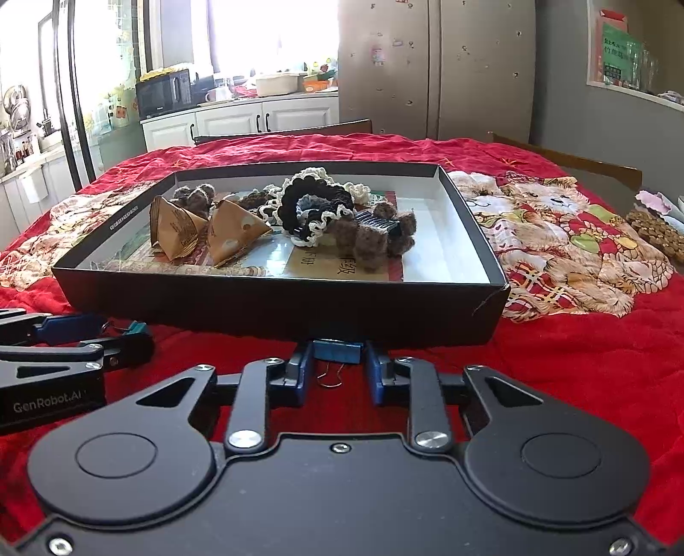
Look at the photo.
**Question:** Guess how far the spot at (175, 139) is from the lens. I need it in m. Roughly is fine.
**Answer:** 1.73 metres.

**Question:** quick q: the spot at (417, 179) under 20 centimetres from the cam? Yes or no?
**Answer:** No.

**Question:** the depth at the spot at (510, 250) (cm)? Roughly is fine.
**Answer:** 23 centimetres.

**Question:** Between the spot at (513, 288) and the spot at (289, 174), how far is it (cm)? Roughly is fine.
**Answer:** 25 centimetres.

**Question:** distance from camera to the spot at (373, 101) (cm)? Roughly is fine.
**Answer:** 124 centimetres.

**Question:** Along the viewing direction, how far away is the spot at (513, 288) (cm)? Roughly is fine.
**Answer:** 20 centimetres.

